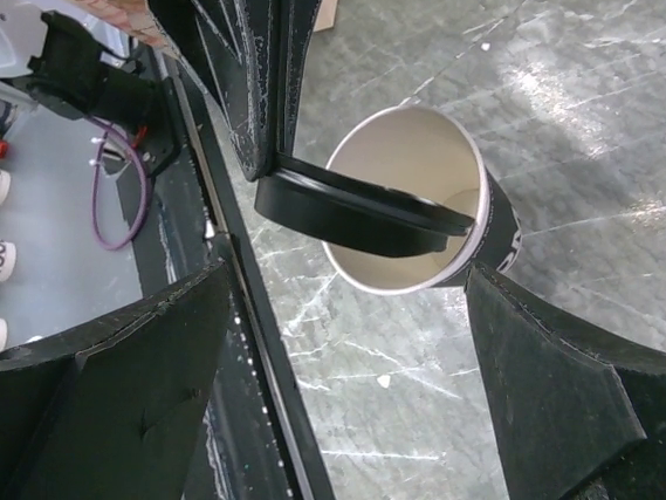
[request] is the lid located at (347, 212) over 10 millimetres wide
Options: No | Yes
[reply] Yes
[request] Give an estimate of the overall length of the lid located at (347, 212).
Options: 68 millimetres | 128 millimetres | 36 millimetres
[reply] 68 millimetres
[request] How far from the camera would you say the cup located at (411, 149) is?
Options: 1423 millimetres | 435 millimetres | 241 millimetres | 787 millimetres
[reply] 241 millimetres
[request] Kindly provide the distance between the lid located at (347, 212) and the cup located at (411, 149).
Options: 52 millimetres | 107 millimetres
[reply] 107 millimetres
